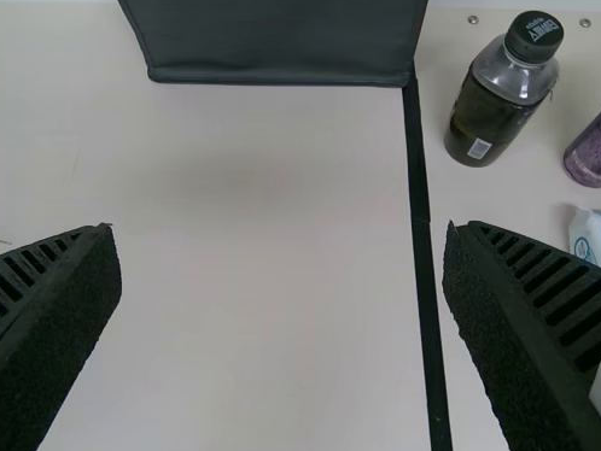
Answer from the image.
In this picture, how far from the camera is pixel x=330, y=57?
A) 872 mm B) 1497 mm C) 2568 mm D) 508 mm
D
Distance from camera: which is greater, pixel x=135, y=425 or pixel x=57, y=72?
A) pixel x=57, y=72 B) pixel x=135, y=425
A
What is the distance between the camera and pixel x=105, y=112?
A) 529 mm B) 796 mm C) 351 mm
A
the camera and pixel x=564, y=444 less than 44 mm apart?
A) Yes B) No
B
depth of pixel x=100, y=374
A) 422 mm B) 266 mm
A
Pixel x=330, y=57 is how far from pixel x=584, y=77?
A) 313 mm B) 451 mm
A
